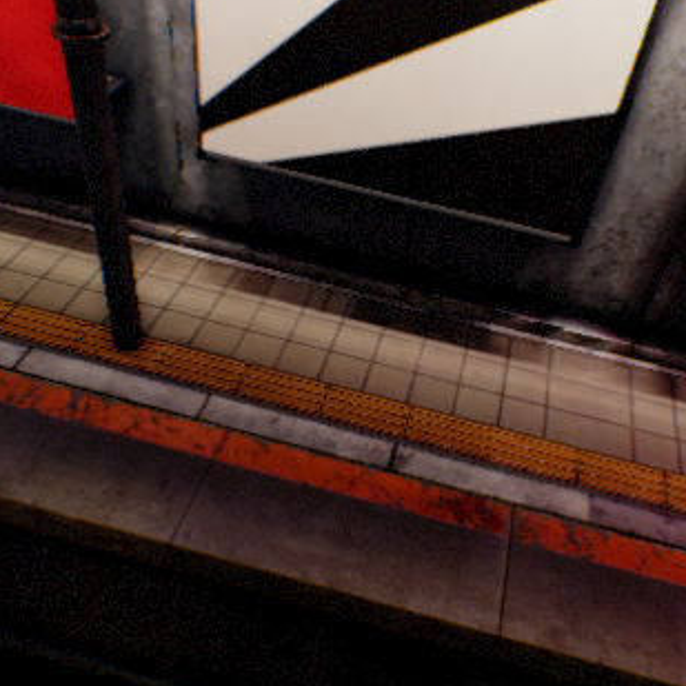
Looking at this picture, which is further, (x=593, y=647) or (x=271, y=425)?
(x=271, y=425)

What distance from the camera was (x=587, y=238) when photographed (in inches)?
212

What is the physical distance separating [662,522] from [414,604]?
1.84 metres

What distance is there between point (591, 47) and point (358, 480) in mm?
3051

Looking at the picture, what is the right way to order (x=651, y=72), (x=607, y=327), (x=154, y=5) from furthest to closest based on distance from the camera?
(x=607, y=327), (x=154, y=5), (x=651, y=72)

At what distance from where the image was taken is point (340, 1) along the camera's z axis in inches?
159

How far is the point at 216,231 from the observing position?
20.9 feet

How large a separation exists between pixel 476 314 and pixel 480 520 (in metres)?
1.95

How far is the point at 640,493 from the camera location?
15.9ft

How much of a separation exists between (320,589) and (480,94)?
312 cm

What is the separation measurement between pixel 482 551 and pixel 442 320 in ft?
6.96

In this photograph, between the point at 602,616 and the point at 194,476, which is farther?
the point at 194,476

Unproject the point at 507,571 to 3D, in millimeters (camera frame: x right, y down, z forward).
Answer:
(1036, 1411, 4418)

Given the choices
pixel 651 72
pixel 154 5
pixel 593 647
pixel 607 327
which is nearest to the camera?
pixel 593 647

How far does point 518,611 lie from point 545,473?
104 cm

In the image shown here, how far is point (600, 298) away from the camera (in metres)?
5.71

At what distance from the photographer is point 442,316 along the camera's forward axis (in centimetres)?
604

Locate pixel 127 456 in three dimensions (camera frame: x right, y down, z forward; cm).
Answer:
(-138, 73, 484)

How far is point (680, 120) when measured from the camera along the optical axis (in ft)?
15.0

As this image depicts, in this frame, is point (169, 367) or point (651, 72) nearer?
point (651, 72)

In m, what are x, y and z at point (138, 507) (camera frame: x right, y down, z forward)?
(-1.23, 1.00, 4.58)

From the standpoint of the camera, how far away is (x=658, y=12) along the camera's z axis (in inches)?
142

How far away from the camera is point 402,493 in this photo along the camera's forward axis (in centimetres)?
477
